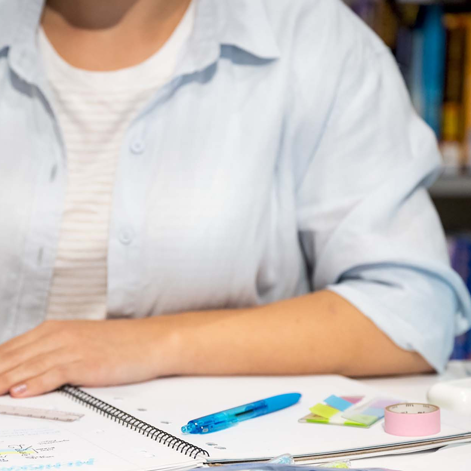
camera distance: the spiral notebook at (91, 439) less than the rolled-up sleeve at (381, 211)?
yes

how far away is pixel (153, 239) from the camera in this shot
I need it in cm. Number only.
144.5

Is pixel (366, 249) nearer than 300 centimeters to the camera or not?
yes

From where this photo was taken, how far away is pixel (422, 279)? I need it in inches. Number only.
54.0

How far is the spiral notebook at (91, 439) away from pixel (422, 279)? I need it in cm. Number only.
43.6

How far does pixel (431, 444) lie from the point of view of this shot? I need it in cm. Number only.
107.6

